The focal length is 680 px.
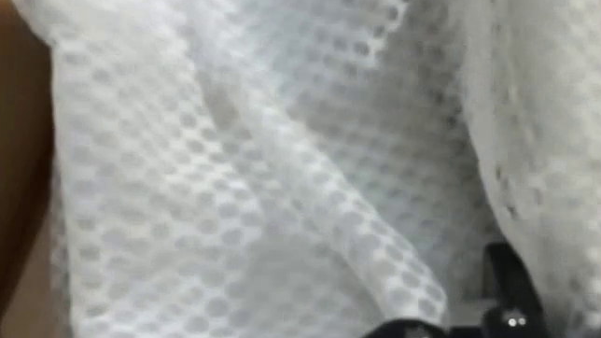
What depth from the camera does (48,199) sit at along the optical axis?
0.207 m

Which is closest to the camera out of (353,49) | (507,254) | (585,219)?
(585,219)

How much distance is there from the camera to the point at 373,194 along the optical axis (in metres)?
0.174

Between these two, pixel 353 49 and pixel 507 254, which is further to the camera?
pixel 353 49

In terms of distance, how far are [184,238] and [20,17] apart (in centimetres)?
7.0

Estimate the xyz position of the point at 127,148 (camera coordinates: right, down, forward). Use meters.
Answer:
(-0.041, -0.004, 0.179)

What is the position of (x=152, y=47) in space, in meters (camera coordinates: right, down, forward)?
(-0.037, -0.031, 0.192)

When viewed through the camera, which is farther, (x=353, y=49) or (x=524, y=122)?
(x=353, y=49)

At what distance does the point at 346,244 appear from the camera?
0.549 ft

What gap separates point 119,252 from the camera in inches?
6.70

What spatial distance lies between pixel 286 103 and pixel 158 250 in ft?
0.164

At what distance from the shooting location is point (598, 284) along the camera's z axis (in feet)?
0.426

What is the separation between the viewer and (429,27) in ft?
0.563

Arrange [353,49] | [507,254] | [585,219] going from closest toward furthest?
[585,219], [507,254], [353,49]

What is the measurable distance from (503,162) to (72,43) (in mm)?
109

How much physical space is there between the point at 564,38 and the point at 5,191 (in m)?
0.145

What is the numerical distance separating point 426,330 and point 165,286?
74 mm

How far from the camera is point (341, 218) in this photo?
16.9 centimetres

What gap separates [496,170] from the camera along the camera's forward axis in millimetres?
151

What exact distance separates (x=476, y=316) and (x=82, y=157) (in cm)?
10.1

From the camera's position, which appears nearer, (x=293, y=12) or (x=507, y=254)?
(x=507, y=254)

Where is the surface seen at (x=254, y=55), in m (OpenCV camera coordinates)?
(-0.012, -0.030, 0.191)

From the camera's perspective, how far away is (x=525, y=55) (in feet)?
0.479
